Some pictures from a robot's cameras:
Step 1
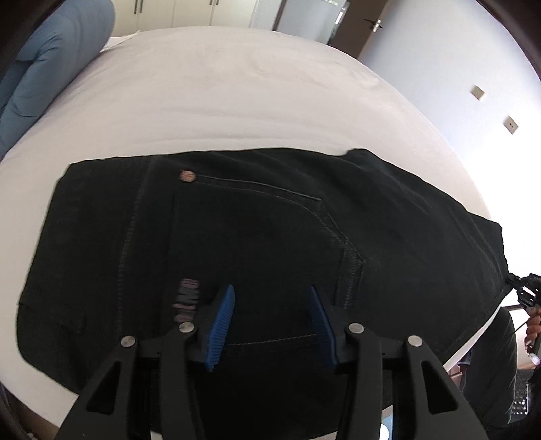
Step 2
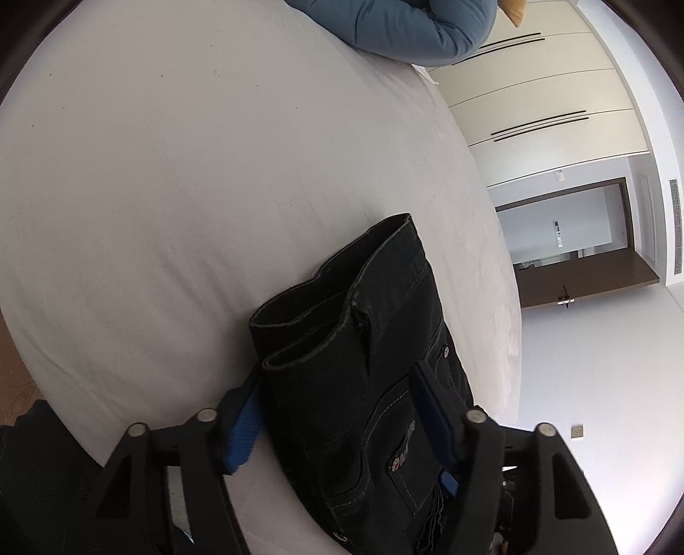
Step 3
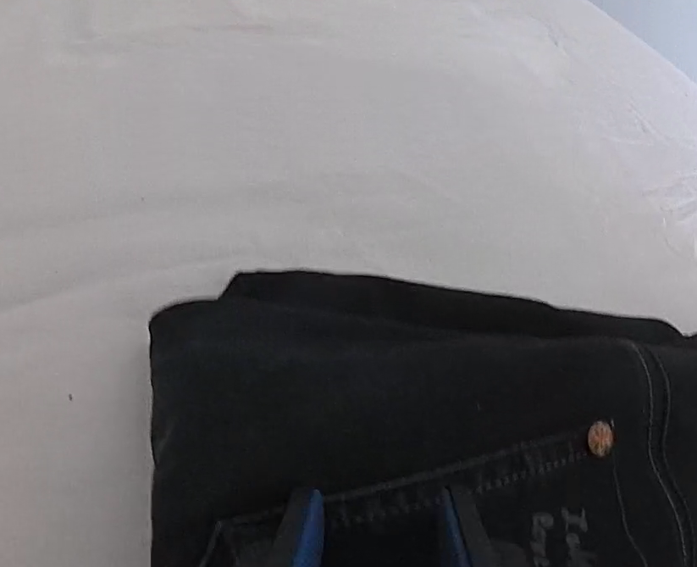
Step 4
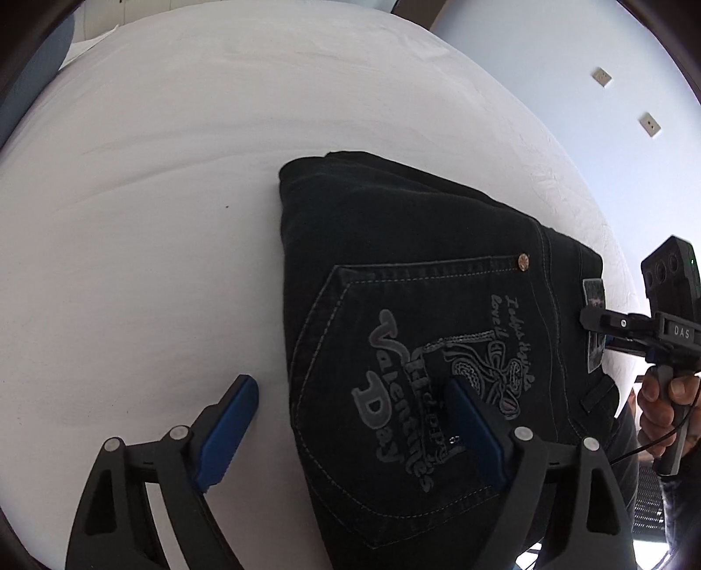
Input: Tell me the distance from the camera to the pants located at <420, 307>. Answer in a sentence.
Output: Measured from the camera, the pants located at <420, 307> are 11.6 cm away.
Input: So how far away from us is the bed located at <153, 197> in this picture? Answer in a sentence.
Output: The camera is separated from the bed located at <153, 197> by 12.9 cm.
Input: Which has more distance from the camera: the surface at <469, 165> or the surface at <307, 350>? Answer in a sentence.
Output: Ranking the surface at <307, 350> and the surface at <469, 165> by depth, the farther comes out as the surface at <469, 165>.
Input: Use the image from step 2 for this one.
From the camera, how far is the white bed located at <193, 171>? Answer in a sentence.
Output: From the lens, the white bed located at <193, 171> is about 11.6 cm away.
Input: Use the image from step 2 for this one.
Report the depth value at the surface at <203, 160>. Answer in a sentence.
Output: Relative to the camera, the surface at <203, 160> sits at a depth of 12.1 cm.
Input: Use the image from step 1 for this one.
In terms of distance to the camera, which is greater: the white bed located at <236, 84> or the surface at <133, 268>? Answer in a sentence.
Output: Comparing the white bed located at <236, 84> with the surface at <133, 268>, the object at greater depth is the white bed located at <236, 84>.
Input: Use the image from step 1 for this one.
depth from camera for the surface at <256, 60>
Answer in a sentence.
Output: The surface at <256, 60> appears at a camera distance of 40.6 cm.
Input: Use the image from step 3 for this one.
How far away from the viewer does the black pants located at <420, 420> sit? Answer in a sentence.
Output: The distance from the camera to the black pants located at <420, 420> comes out to 13.5 cm.
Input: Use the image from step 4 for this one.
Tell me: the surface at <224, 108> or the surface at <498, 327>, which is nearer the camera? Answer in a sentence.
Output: Looking at the surface at <224, 108> and the surface at <498, 327>, the camera sits closer to the surface at <498, 327>.
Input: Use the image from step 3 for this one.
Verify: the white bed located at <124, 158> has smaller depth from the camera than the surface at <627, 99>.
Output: Yes
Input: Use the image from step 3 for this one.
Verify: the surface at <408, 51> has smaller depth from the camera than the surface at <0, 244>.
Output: No
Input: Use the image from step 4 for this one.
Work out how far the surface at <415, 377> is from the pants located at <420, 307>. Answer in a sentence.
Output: The vector from the surface at <415, 377> to the pants located at <420, 307> has a length of 3.1 cm.
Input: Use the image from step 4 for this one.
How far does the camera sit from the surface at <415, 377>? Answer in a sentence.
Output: The z-distance from the camera to the surface at <415, 377> is 10.6 cm.
